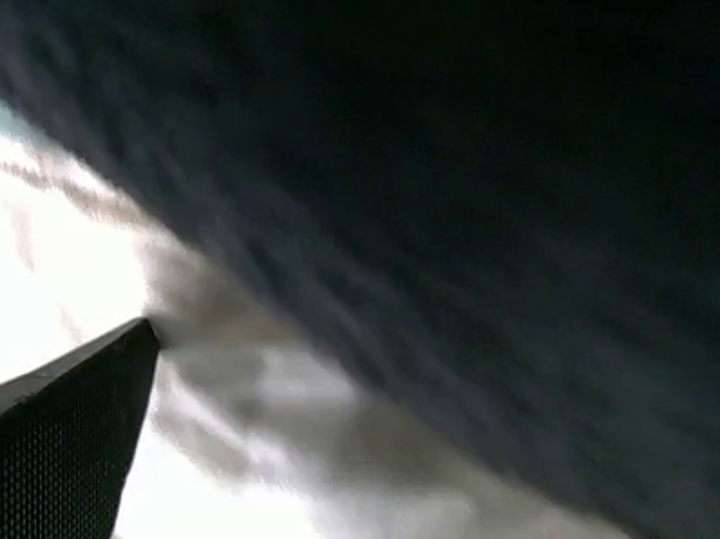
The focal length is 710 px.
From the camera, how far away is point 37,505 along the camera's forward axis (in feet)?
0.337

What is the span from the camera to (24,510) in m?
0.099

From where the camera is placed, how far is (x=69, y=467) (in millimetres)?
113

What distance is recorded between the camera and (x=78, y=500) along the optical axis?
0.378ft
